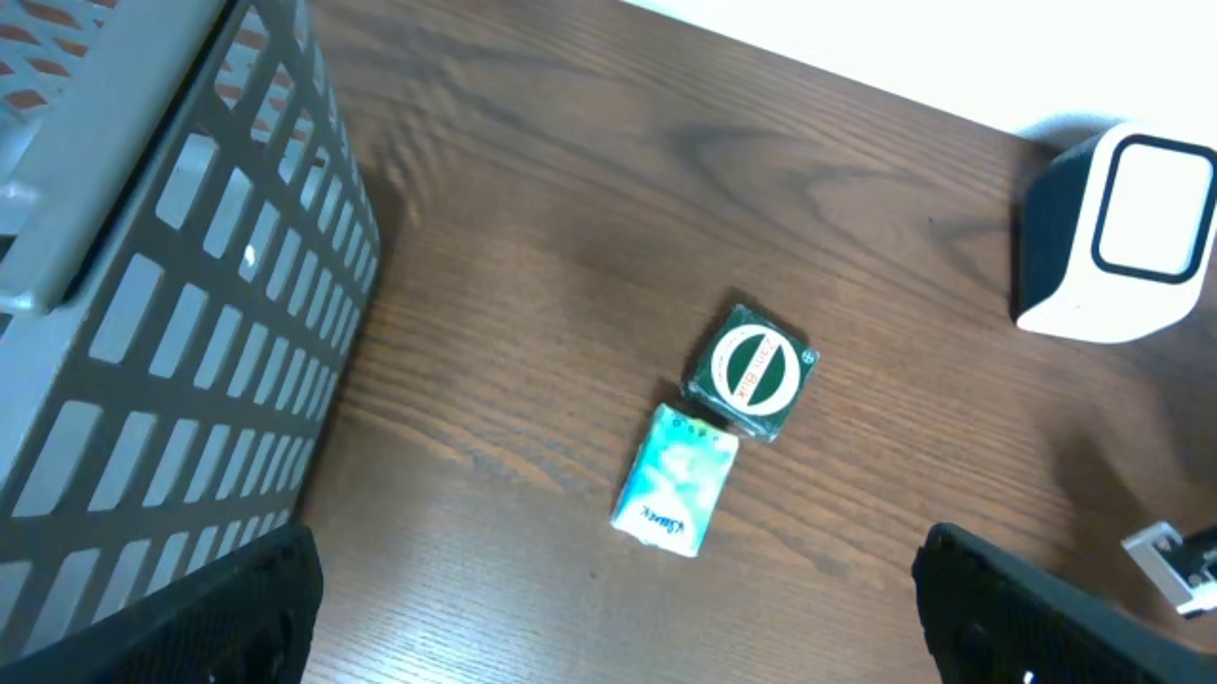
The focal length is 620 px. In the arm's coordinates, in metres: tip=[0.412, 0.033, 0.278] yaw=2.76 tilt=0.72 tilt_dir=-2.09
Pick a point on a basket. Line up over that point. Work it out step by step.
Basket: pixel (193, 234)
Going straight down, the gripper lands at: (550, 519)
Error right in the image: about -0.105 m
Error up in the image: about 0.077 m
Image right, in the arm's axes = (cos(yaw), sin(yaw)) = (cos(2.76), sin(2.76)) = (-0.928, 0.372)
Image up, in the arm's axes = (-sin(yaw), cos(yaw)) = (-0.372, -0.928)
Move = error right * image right + error up * image up = -0.105 * (-0.928, 0.372) + 0.077 * (-0.372, -0.928) = (0.069, -0.111) m
Target = tip + move = (0.412, 0.033) + (0.069, -0.111) = (0.481, -0.078) m
Distance to move = sqrt(0.069^2 + (-0.111)^2) = 0.131 m
Already lined up (within 0.02 m)? 0.131 >= 0.02, so no
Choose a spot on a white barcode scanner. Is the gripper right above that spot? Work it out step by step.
White barcode scanner: pixel (1117, 211)
Going straight down, the gripper lands at: (550, 519)
Error right in the image: about 0.332 m
Error up in the image: about 0.184 m
Image right, in the arm's axes = (cos(yaw), sin(yaw)) = (cos(2.76), sin(2.76)) = (-0.928, 0.372)
Image up, in the arm's axes = (-sin(yaw), cos(yaw)) = (-0.372, -0.928)
Move = error right * image right + error up * image up = 0.332 * (-0.928, 0.372) + 0.184 * (-0.372, -0.928) = (-0.377, -0.047) m
Target = tip + move = (0.412, 0.033) + (-0.377, -0.047) = (0.035, -0.014) m
Distance to move = sqrt((-0.377)^2 + (-0.047)^2) = 0.380 m
Lined up (within 0.02 m)? 0.380 >= 0.02, so no
